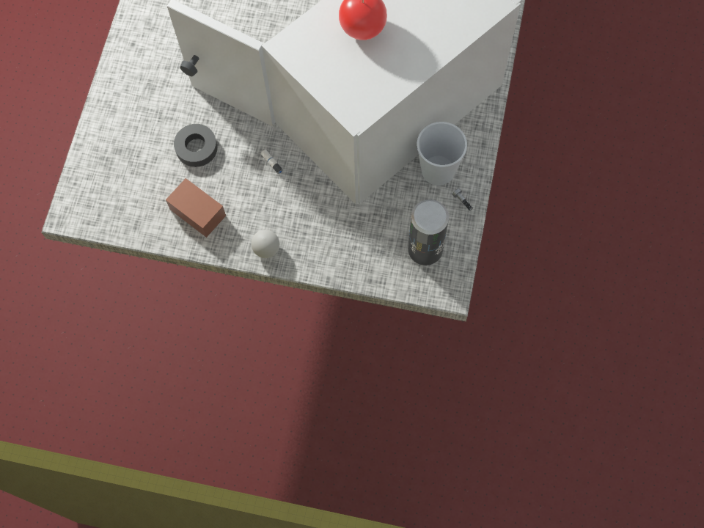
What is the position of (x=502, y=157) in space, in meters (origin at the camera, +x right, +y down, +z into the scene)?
(0.343, -0.243, 2.381)

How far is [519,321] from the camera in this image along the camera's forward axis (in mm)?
2246

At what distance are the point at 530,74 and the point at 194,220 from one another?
1165mm

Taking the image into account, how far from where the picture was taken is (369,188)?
1599mm

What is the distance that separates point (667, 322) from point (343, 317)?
0.69 meters

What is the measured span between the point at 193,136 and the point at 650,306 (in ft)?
3.66

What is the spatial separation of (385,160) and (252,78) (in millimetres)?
230

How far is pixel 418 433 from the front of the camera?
7.107ft

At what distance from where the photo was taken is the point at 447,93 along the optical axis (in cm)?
153.0

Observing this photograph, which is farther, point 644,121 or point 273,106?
point 644,121

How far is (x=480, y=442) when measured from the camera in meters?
2.16

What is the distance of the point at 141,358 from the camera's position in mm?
2230

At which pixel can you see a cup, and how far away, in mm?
(441,151), 1626 mm

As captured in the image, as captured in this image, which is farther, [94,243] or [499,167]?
[499,167]

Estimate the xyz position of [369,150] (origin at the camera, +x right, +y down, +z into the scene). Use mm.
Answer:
(24, -160, 1474)

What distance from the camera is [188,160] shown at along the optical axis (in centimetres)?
162.5

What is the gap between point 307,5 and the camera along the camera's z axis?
1.74 metres
